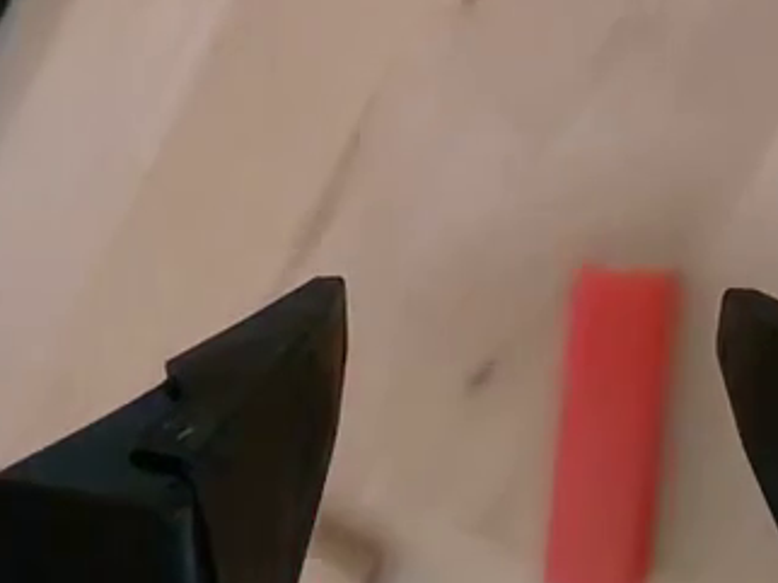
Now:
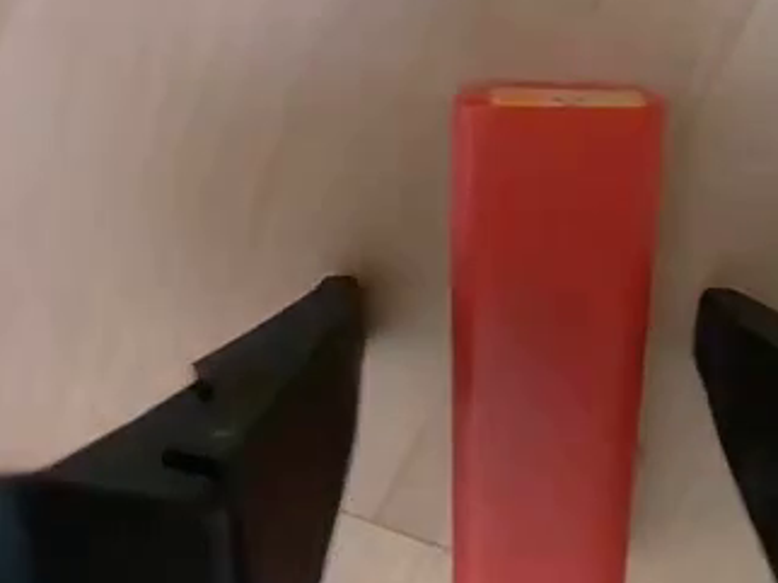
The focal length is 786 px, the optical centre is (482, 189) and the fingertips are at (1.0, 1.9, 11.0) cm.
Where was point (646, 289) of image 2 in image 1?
[660, 389]
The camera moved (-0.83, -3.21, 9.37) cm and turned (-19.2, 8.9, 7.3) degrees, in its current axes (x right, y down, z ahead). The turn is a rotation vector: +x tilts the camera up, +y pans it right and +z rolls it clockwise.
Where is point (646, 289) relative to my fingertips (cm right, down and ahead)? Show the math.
Same point in image 1: (660, 389)
Lens distortion: small
Without the rotation = (660, 389) rotated by (19.2, -8.9, -7.3) degrees = (538, 105)
Disparity in y = 105 - 289 = -184 px
Pixels from centre = 105 - 189 = -84 px
Depth = (focal length × move down - pixels from centre × move ahead) / disparity = (786 × (-3.21) - (-84) × 9.37) / (-184) = (-2523.06 - (-787.08)) / (-184) = -1735.98 / (-184) = 9.4 cm
Right of the camera = (x - centre x) × depth / focal length = (646 - 482) × 9.4 / 786 = 2.0 cm
Down from the camera = (y - centre y) × depth / focal length = (289 - 189) × 9.4 / 786 = 1.2 cm
Offset = (right, down, depth) - fingertips = (2.0, 1.2, 9.4) - (1.0, 1.9, 11.0) = (1.0, -0.7, -1.6) cm
Is that point where the fingertips would close? maybe
